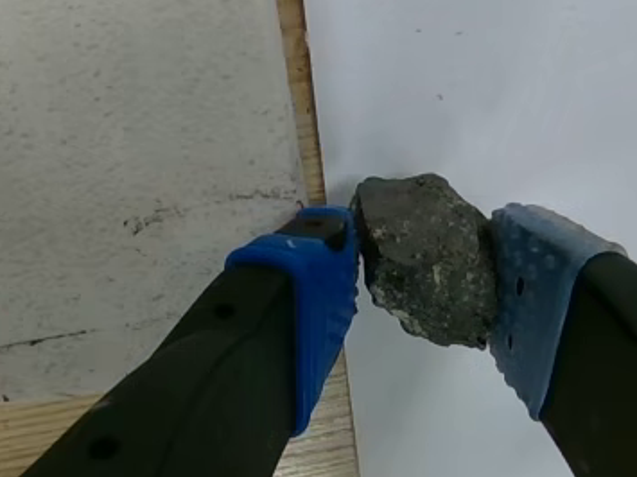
If I poke the dark grey mineral on its left side, will it slide toward the centre of the photo?
No.
Moving the dark grey mineral the greatest distance sideways to touch a side border, which border, right or left, would it touch?
Left.
